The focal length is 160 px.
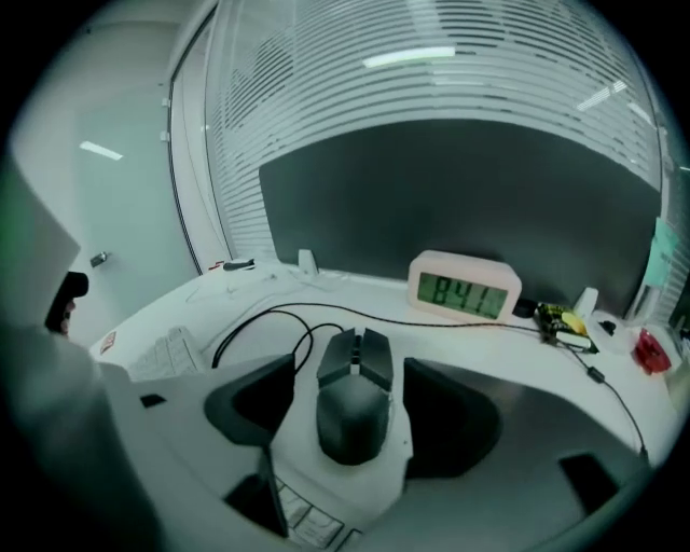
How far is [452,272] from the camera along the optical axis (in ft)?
0.57

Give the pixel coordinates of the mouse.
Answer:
[356,404]

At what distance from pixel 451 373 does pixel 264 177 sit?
1.375 feet

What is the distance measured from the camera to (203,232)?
1.26 meters

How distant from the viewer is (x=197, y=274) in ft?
3.67

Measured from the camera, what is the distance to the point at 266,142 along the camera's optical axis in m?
0.32

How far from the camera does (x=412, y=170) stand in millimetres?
184

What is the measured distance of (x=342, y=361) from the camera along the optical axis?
11.7cm

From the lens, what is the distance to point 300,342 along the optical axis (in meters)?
0.19

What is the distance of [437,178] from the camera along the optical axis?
0.571 ft

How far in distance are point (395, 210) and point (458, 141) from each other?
125mm

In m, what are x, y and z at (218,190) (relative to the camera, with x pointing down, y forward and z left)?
(-0.334, 0.485, 0.492)

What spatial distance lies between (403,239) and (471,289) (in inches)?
4.58

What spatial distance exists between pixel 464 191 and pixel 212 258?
1.95 meters

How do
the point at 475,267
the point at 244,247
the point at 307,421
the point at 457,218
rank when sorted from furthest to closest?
the point at 244,247 → the point at 457,218 → the point at 475,267 → the point at 307,421

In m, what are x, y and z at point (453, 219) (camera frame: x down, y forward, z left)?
(-0.077, 0.187, -0.142)

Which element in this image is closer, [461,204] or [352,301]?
[461,204]

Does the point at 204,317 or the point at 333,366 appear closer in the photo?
the point at 333,366
